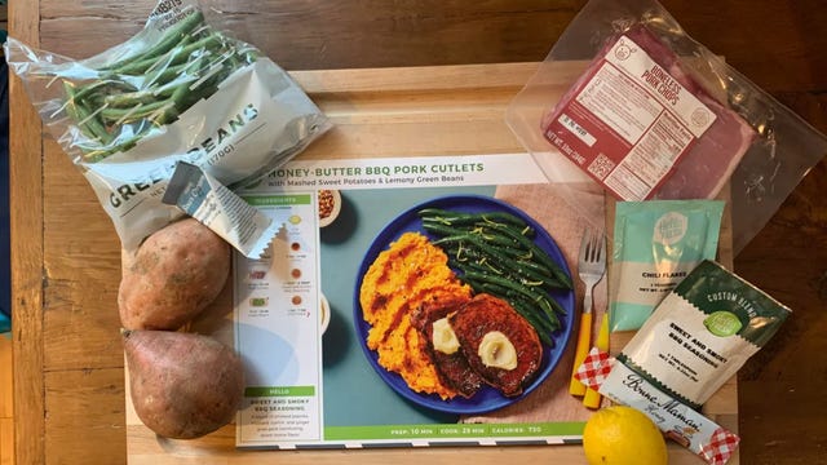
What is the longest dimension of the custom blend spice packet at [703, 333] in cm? 10.9 cm
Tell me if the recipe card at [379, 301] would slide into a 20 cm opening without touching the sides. no
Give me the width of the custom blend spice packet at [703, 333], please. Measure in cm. 7.6 cm
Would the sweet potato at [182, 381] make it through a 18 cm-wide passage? yes
